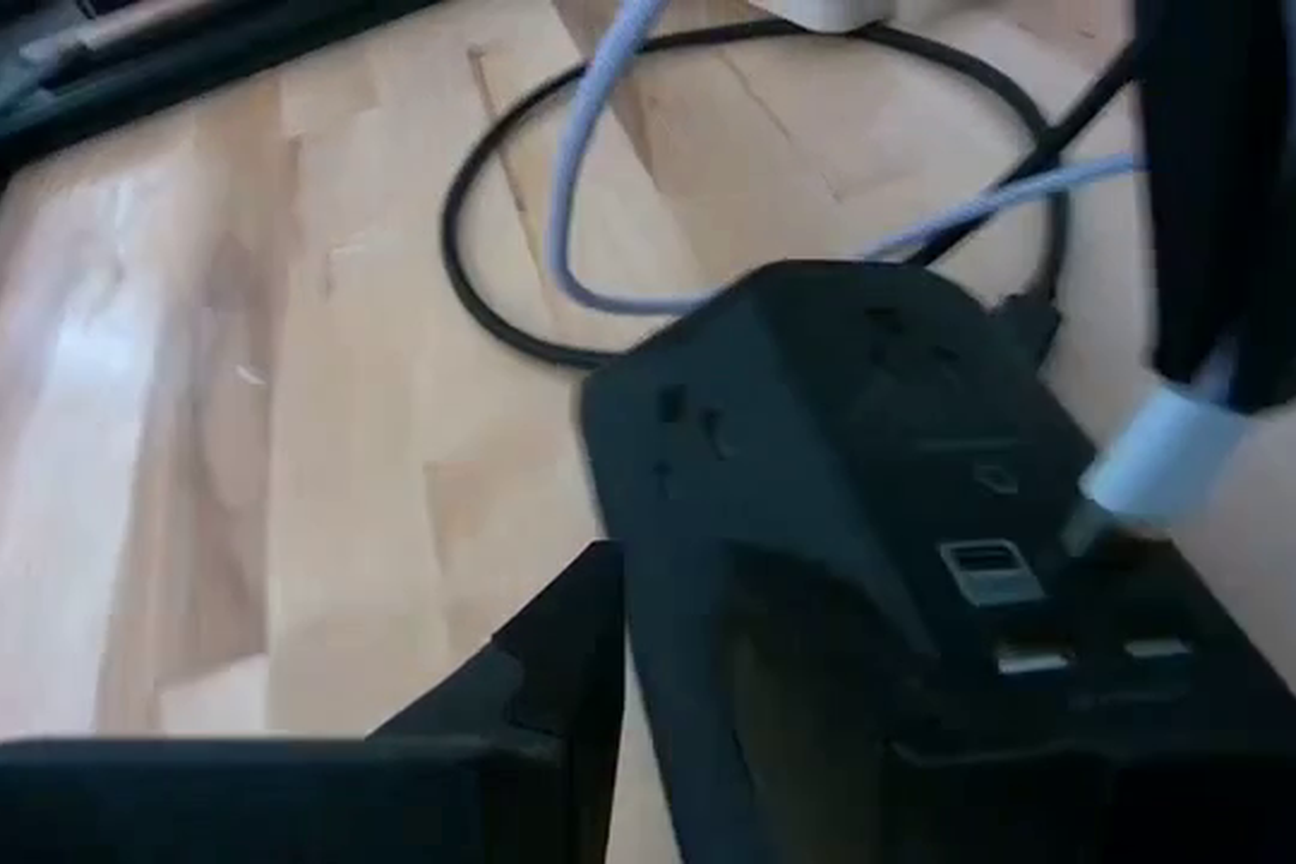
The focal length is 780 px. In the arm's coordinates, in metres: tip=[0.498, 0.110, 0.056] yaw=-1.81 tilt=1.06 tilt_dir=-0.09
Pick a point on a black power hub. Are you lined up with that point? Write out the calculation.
Black power hub: pixel (860, 457)
Going straight down, the gripper lands at: (692, 622)
Gap right in the picture ≈ 0.027 m
Gap up in the picture ≈ 0.011 m
Picture right, in the arm's axes = (cos(yaw), sin(yaw)) = (cos(-1.81), sin(-1.81)) = (-0.237, -0.972)
Picture up, in the arm's axes = (-sin(yaw), cos(yaw)) = (0.972, -0.237)
Move = gap right * picture right + gap up * picture up = 0.027 * (-0.237, -0.972) + 0.011 * (0.972, -0.237) = (0.004, -0.029) m
New position = tip + move = (0.498, 0.110) + (0.004, -0.029) = (0.502, 0.081) m
Length of the move = sqrt(0.004^2 + (-0.029)^2) = 0.029 m
Lined up (within 0.02 m)? 0.029 >= 0.02, so no
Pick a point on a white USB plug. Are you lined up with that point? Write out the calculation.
White USB plug: pixel (1160, 457)
Going straight down, the gripper lands at: (692, 622)
Gap right in the picture ≈ 0.060 m
Gap up in the picture ≈ 0.001 m
Picture right, in the arm's axes = (cos(yaw), sin(yaw)) = (cos(-1.81), sin(-1.81)) = (-0.237, -0.972)
Picture up, in the arm's axes = (-sin(yaw), cos(yaw)) = (0.972, -0.237)
Move = gap right * picture right + gap up * picture up = 0.060 * (-0.237, -0.972) + 0.001 * (0.972, -0.237) = (-0.013, -0.059) m
New position = tip + move = (0.498, 0.110) + (-0.013, -0.059) = (0.485, 0.051) m
Length of the move = sqrt((-0.013)^2 + (-0.059)^2) = 0.060 m
Lined up (within 0.02 m)? 0.060 >= 0.02, so no
